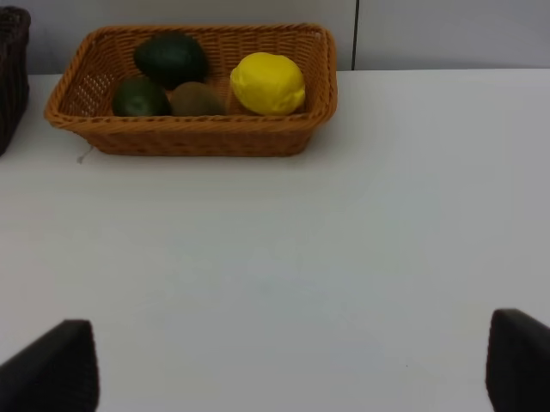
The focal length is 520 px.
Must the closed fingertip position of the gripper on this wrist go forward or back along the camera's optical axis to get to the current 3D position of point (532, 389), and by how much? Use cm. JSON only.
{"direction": "back", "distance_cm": 2.0}

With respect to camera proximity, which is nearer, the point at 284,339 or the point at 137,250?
the point at 284,339

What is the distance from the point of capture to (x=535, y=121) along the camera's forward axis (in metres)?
0.581

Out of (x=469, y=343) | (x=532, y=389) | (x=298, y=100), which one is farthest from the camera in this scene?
(x=298, y=100)

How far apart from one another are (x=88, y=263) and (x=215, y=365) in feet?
0.537

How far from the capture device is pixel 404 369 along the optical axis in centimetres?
38.7

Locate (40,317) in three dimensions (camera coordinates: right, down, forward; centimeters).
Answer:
(-19.6, 9.0, 44.1)

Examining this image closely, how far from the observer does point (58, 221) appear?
518 mm

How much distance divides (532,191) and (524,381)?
1.489ft

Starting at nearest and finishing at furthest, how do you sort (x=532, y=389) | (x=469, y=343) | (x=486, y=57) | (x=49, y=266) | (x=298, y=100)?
1. (x=532, y=389)
2. (x=469, y=343)
3. (x=49, y=266)
4. (x=298, y=100)
5. (x=486, y=57)

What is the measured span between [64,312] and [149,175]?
0.176 meters

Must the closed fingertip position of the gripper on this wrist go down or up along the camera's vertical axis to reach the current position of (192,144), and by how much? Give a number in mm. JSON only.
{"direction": "up", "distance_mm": 100}

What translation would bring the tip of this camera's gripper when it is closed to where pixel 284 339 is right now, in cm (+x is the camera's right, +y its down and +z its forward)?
(0.4, 7.2, 29.1)

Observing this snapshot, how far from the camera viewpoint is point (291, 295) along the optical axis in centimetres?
43.9

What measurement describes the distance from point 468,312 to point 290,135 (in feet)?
0.772

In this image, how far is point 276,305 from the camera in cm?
43.3

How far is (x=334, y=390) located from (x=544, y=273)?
20.8cm

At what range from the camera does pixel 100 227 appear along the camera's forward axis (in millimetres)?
509

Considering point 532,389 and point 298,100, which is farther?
point 298,100

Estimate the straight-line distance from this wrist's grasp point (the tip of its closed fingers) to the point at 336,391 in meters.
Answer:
0.281

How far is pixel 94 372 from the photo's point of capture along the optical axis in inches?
4.67

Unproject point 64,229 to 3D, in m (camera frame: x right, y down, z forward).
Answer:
(-0.203, 0.019, 0.510)

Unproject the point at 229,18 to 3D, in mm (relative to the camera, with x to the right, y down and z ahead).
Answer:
(-54, -237, 643)

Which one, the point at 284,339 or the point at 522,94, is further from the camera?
the point at 522,94

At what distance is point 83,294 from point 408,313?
276 mm

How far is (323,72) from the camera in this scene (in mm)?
573

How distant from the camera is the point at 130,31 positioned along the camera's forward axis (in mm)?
631
